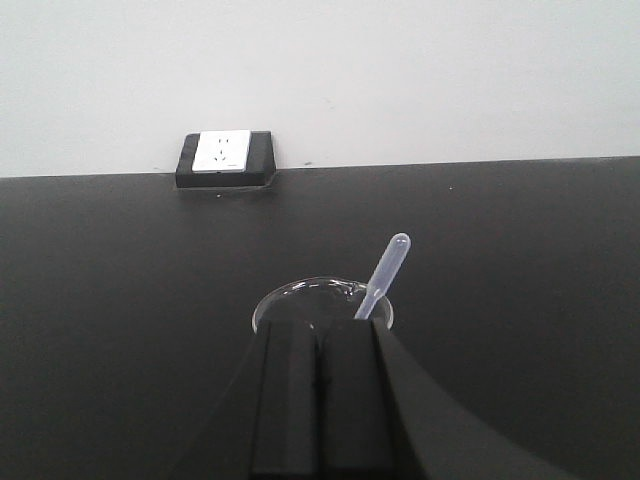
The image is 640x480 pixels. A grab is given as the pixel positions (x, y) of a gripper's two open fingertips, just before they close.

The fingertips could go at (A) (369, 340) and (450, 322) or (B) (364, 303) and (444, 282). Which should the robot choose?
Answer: B

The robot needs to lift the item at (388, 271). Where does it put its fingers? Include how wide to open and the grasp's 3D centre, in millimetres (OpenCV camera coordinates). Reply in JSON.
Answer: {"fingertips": [[363, 286], [419, 272]], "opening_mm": 35, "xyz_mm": [40, 31, 275]}

